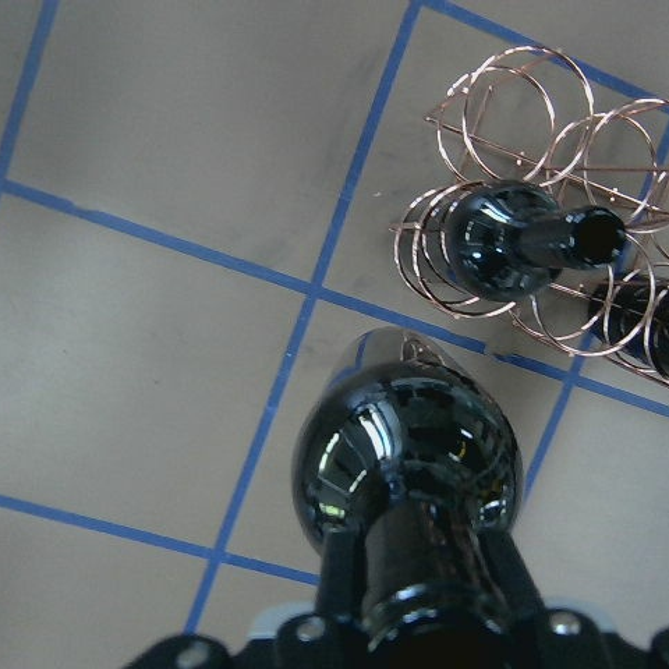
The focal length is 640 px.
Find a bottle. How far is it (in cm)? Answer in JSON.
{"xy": [510, 240], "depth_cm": 33.6}
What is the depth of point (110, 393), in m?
0.51
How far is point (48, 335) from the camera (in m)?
0.49
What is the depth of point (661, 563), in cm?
61.0
